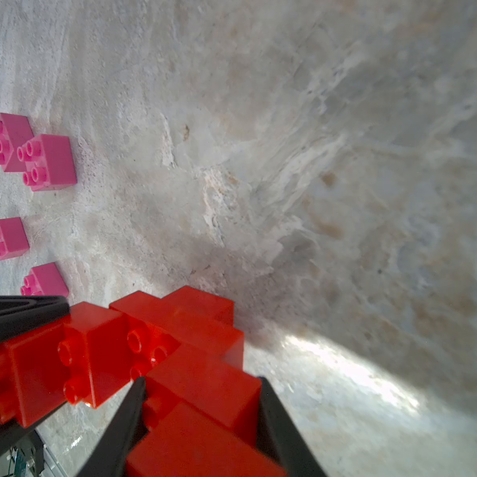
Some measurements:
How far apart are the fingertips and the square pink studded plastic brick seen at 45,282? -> 7.5 in
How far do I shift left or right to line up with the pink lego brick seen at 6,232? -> left: 7.7 in
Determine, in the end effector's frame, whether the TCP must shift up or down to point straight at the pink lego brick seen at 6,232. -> down
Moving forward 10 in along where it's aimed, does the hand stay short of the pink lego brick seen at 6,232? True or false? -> false
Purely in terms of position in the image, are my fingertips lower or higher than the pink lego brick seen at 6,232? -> lower
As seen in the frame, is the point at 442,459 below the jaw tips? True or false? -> true
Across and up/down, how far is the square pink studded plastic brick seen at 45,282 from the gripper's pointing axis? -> left: 5.4 in, down: 1.7 in
